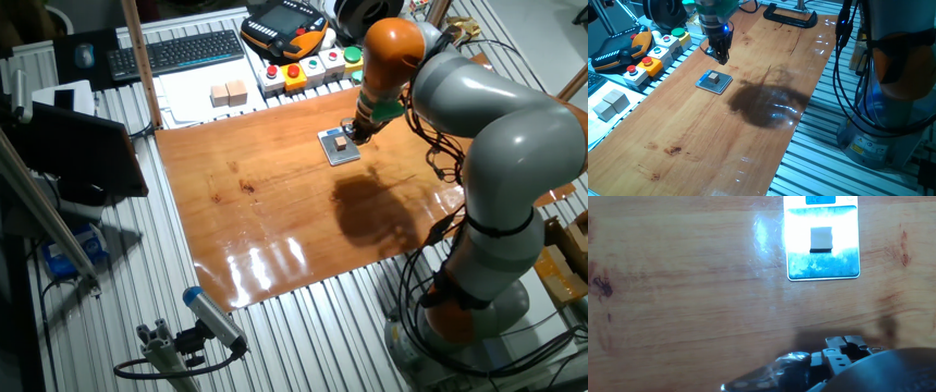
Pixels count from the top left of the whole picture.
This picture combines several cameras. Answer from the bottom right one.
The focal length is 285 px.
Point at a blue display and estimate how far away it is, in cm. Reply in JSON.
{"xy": [820, 198], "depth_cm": 41.1}
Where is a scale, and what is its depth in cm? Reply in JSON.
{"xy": [803, 265], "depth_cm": 40.9}
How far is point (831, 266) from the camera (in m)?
0.409
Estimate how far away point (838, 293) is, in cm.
42.2
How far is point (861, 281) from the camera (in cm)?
42.2
